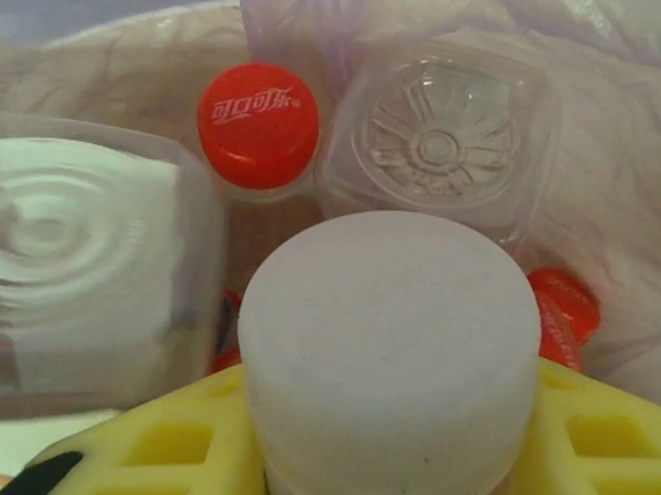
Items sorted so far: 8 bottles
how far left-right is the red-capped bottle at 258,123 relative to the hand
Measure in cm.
3.1 cm to the left
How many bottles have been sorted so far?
8 bottles
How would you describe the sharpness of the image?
The image is somewhat soft and slightly blurred.
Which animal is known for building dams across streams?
The beaver
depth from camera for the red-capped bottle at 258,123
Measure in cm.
about 12.6 cm
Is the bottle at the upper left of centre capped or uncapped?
The bottle is capped.
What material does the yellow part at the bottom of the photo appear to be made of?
The yellow part appears to be made of plastic.
